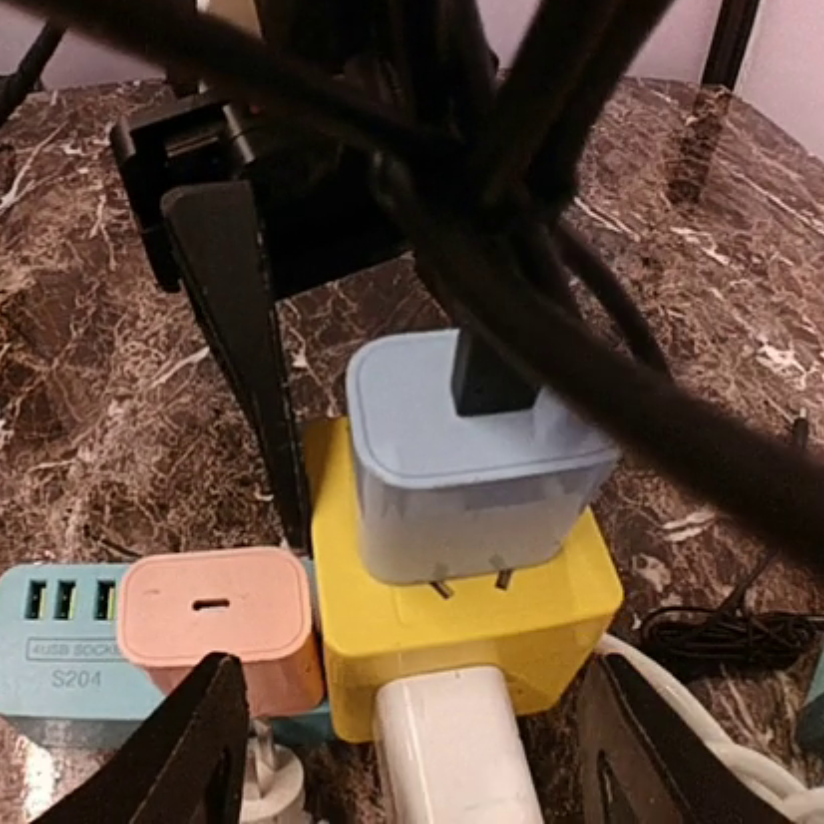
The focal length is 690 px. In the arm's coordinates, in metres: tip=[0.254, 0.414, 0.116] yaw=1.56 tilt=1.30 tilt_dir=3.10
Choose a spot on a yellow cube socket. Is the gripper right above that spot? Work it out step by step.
Yellow cube socket: pixel (537, 629)
Where the gripper would land: (400, 743)
Offset right in the picture ≈ 0.025 m
Offset up in the picture ≈ 0.019 m
Picture right, in the arm's axes = (cos(yaw), sin(yaw)) = (cos(1.56), sin(1.56)) = (0.011, 1.000)
Picture up, in the arm's axes = (-sin(yaw), cos(yaw)) = (-1.000, 0.011)
Move = offset right · picture right + offset up · picture up = 0.025 · (0.011, 1.000) + 0.019 · (-1.000, 0.011) = (-0.019, 0.025) m
New position = tip + move = (0.254, 0.414) + (-0.019, 0.025) = (0.235, 0.439) m
Distance to move = √((-0.019)² + 0.025²) = 0.031 m
Lined up (within 0.02 m)? 0.031 ≥ 0.02, so no
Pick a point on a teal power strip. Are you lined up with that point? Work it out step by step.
Teal power strip: pixel (58, 675)
Where the gripper would land: (400, 743)
Offset right in the picture ≈ -0.088 m
Offset up in the picture ≈ 0.020 m
Picture right, in the arm's axes = (cos(yaw), sin(yaw)) = (cos(1.56), sin(1.56)) = (0.011, 1.000)
Picture up, in the arm's axes = (-sin(yaw), cos(yaw)) = (-1.000, 0.011)
Move = offset right · picture right + offset up · picture up = -0.088 · (0.011, 1.000) + 0.020 · (-1.000, 0.011) = (-0.021, -0.088) m
New position = tip + move = (0.254, 0.414) + (-0.021, -0.088) = (0.233, 0.326) m
Distance to move = √((-0.021)² + (-0.088)²) = 0.090 m
Lined up (within 0.02 m)? 0.090 ≥ 0.02, so no
